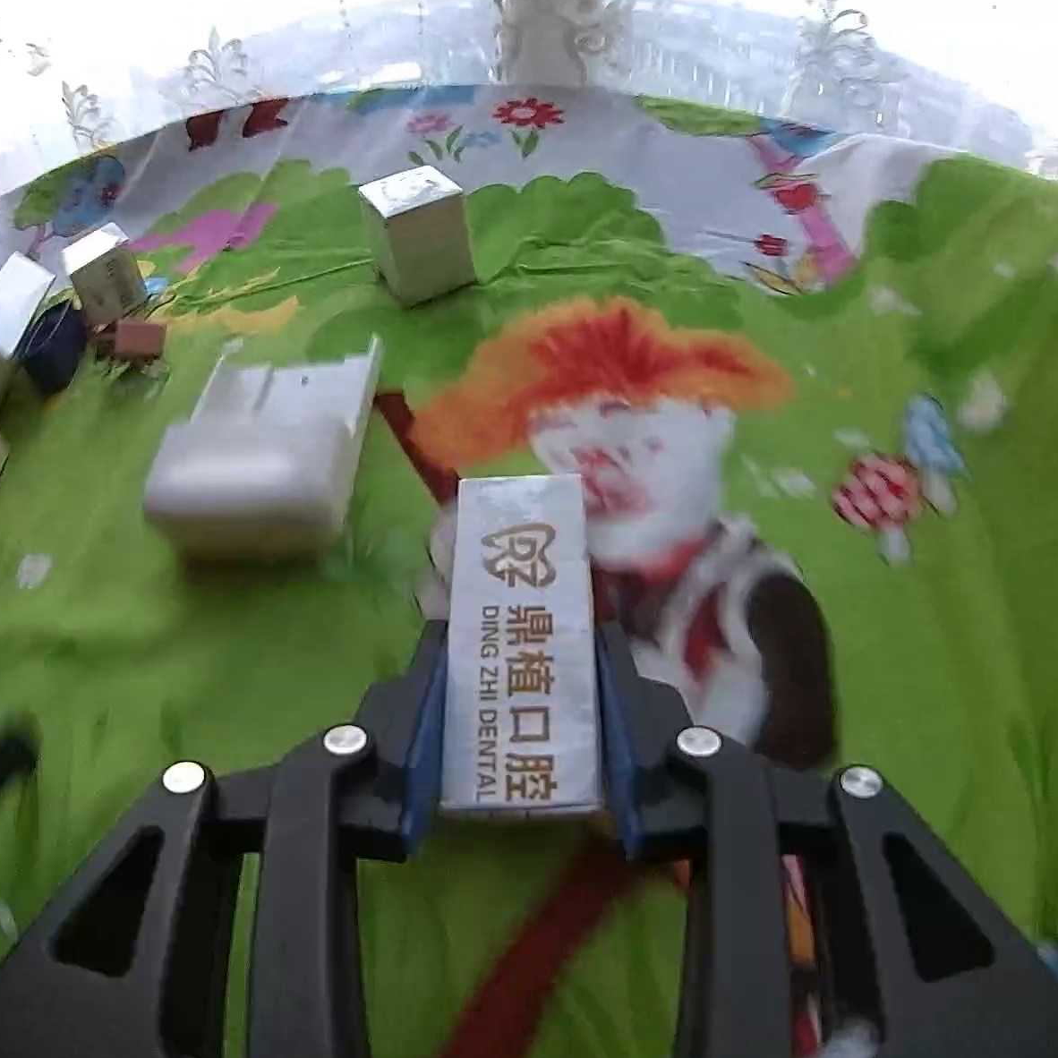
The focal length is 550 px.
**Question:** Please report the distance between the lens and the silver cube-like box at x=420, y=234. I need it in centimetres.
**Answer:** Close to 19 cm.

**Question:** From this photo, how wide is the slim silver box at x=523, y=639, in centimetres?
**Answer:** I'd say 3 cm.

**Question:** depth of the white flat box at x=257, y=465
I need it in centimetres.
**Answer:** Around 13 cm.

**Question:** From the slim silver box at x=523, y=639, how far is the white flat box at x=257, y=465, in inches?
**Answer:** Best guess: 3 in.

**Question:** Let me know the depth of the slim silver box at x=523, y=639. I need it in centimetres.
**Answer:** Its depth is about 11 cm.

